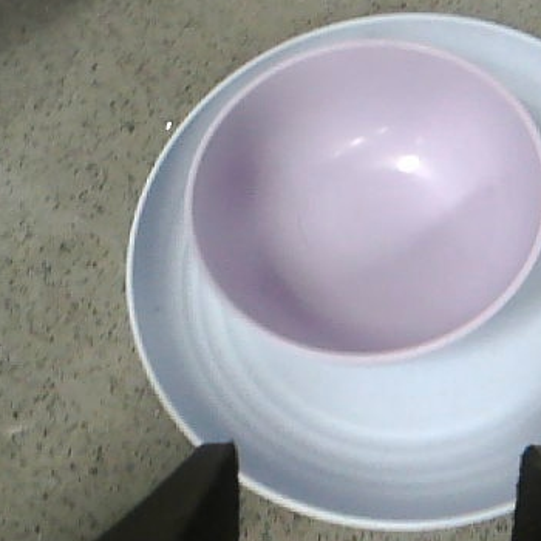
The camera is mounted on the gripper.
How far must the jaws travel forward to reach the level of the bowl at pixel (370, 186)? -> I'd say 23.3 centimeters.
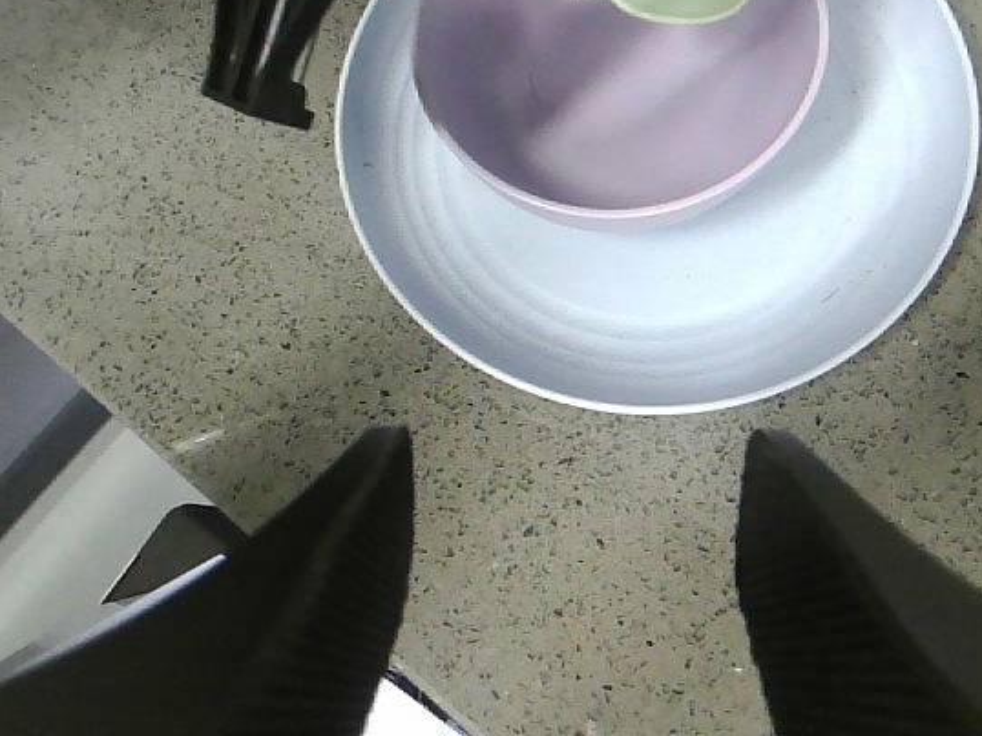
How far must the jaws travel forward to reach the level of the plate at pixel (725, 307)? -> I'd say 18.6 centimeters.
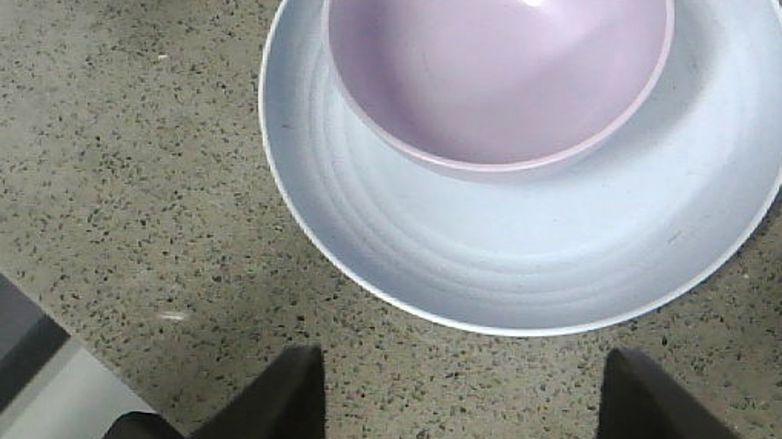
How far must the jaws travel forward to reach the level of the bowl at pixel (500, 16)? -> I'd say 25.8 centimeters.
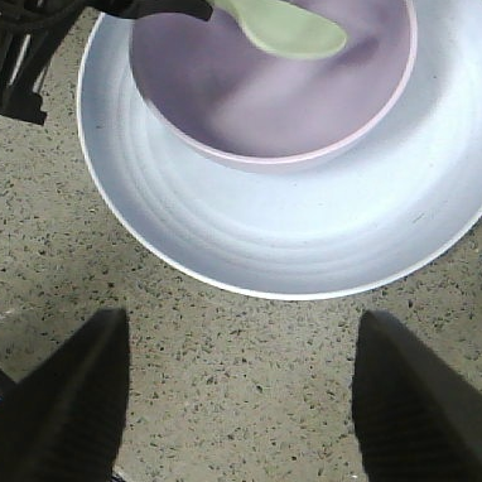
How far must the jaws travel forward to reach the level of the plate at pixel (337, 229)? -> I'd say 18.5 centimeters.
